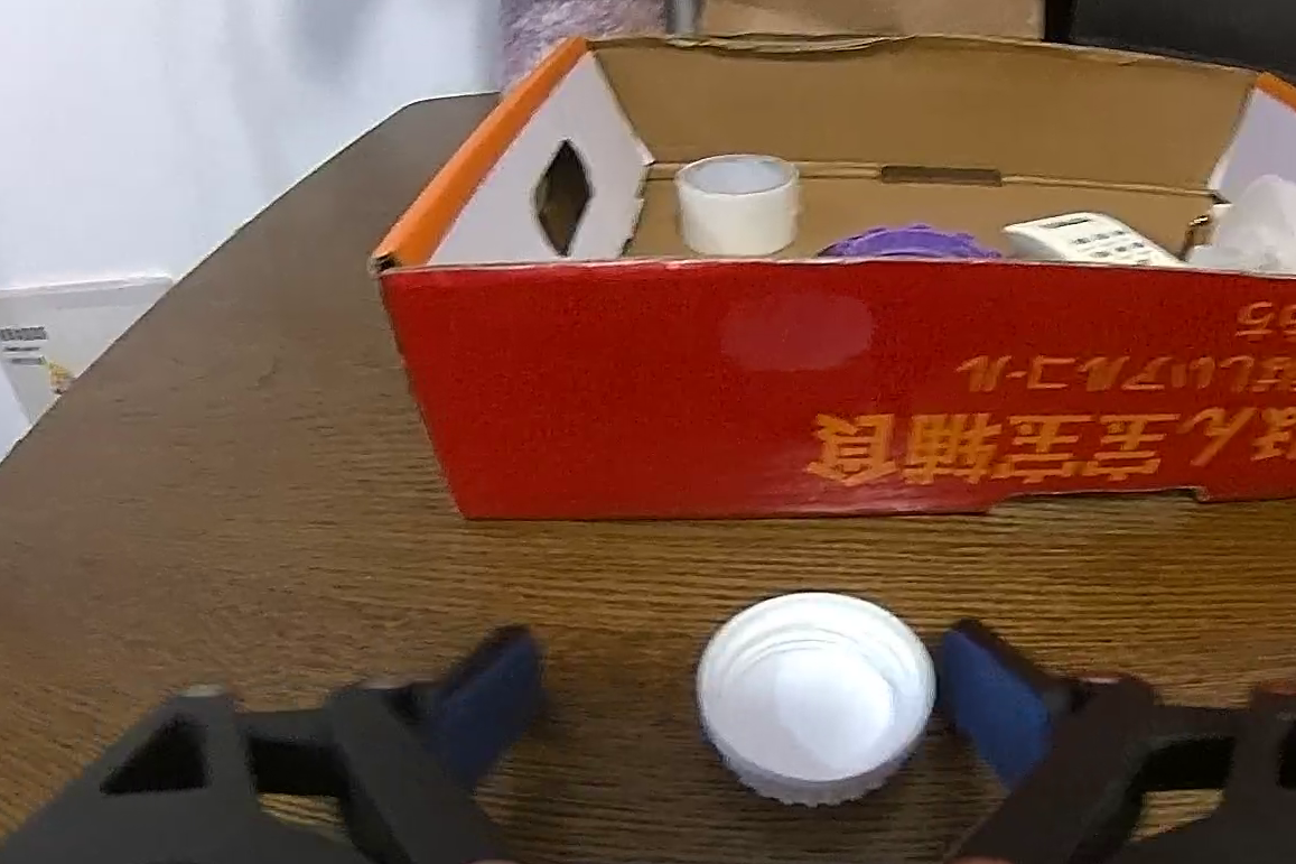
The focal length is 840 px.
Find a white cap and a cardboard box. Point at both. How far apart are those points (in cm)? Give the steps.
White cap: pixel (811, 689), depth ≈ 13.9 cm
Cardboard box: pixel (587, 370), depth ≈ 16.5 cm
Offset in the image plane ≈ 7.1 cm
Depth offset = 16.5 − 13.9 = 2.6 cm
Distance = √(offset in the image plane² + depth offset²) = √(7.1² + 2.6²) = 7.6 cm
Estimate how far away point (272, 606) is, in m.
0.174
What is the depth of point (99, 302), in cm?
69.9
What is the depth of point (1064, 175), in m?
0.359
